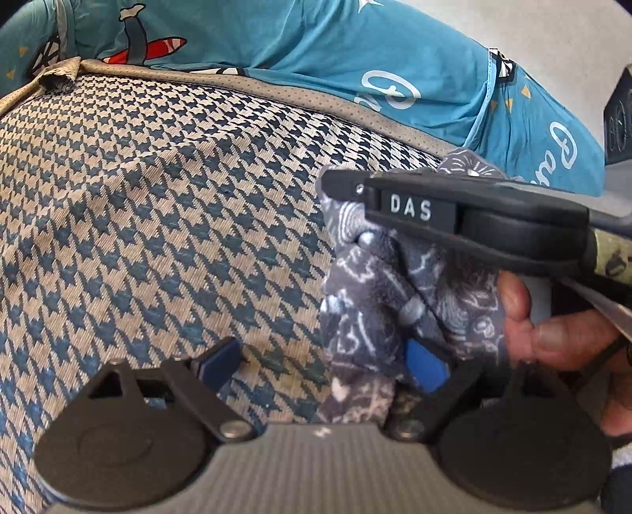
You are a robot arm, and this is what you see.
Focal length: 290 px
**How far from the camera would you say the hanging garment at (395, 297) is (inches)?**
around 5 in

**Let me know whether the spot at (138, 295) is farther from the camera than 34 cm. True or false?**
false

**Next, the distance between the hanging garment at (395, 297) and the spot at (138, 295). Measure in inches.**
around 6 in

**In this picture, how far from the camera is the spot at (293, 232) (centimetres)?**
around 21 cm

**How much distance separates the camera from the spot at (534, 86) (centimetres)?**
around 29 cm

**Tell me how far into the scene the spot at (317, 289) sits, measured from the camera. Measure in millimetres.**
around 196 mm

